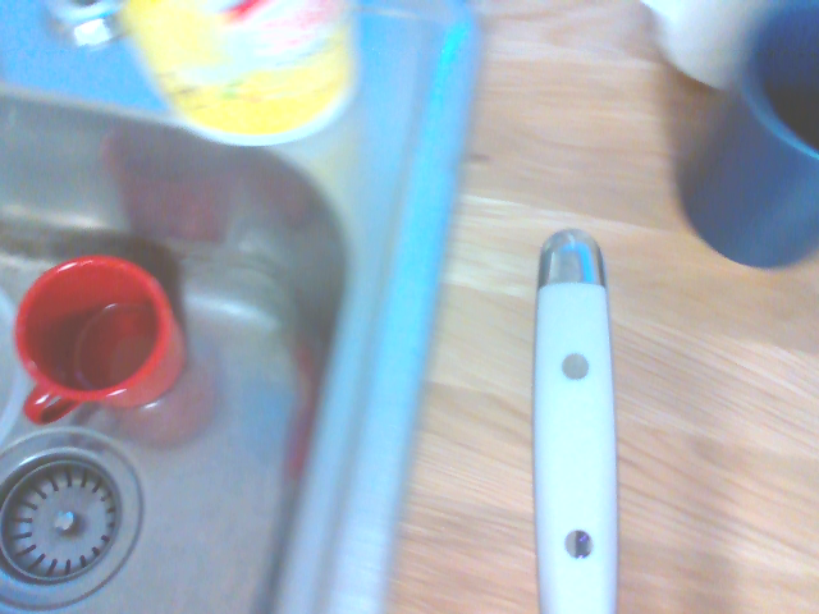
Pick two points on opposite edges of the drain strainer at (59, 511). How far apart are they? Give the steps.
Physical size ≈ 7.9 cm
Opposite edges: (59, 461), (59, 581)
Size in the image = 581 - 461 = 120 px
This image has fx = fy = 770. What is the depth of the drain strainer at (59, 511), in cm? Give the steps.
Distance from the camera = focal length × physical size / size in the image = 770 × 7.9 / 120 = 50.7 cm
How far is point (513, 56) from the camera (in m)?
0.415
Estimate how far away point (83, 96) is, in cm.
40.1
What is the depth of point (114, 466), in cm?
53.0
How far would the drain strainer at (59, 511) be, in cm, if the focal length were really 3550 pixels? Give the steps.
Distance from the camera = focal length × physical size / size in the image = 3550 × 7.9 / 120 = 233.7 cm
